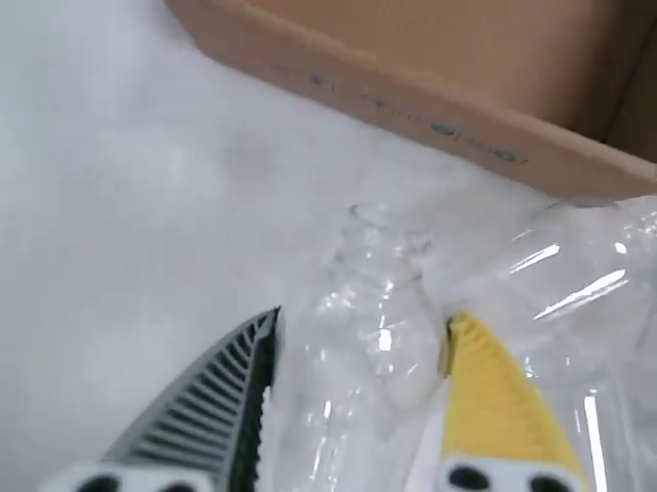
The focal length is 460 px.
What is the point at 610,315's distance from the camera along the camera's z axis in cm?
17.7

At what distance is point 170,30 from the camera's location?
0.185m

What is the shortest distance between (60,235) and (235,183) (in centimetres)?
7.6

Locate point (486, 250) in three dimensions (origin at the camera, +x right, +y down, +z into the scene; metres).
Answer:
(0.061, 0.001, 0.180)

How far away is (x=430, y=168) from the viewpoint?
0.177 m

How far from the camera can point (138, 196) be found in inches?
7.36

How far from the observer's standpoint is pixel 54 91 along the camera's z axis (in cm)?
19.0

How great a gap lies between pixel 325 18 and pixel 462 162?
78mm

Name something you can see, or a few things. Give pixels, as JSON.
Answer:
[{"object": "clear bottle", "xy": [375, 309]}, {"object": "box wall", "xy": [431, 114]}]

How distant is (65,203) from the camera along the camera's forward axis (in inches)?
7.48

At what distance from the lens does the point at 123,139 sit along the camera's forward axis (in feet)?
0.614

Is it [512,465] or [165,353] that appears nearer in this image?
[512,465]

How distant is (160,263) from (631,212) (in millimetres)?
182

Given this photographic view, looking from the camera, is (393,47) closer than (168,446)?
No

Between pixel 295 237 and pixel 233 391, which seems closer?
pixel 233 391

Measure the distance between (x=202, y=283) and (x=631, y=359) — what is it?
168 mm

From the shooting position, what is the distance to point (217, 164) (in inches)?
7.24

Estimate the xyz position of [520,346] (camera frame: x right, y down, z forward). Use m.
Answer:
(0.071, 0.036, 0.172)
